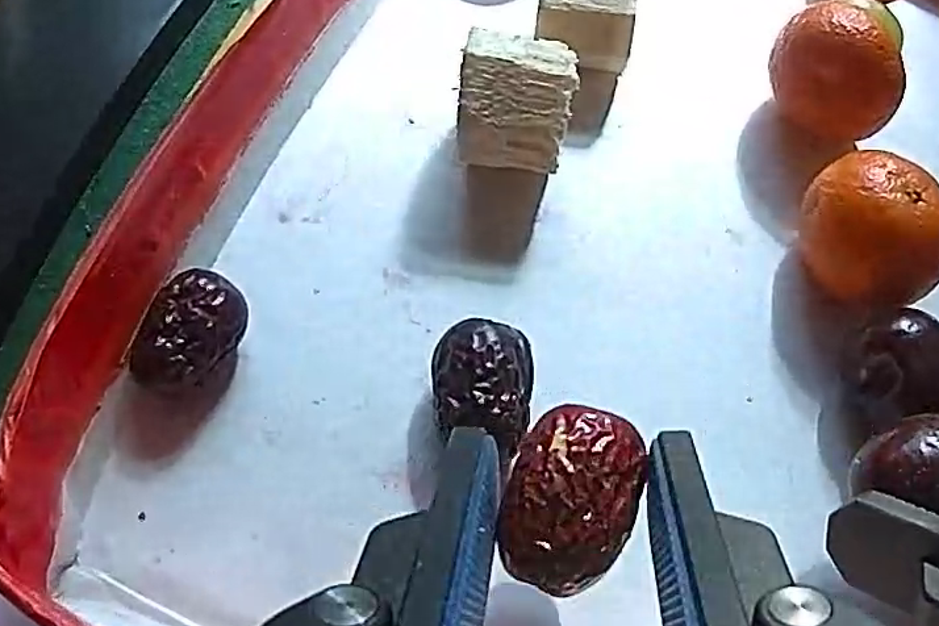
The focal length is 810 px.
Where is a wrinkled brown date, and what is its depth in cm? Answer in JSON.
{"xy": [568, 508], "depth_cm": 11.4}
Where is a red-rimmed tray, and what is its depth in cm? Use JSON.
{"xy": [305, 170], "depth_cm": 17.8}
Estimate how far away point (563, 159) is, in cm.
19.4
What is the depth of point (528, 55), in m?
0.17
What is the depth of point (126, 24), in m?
0.19
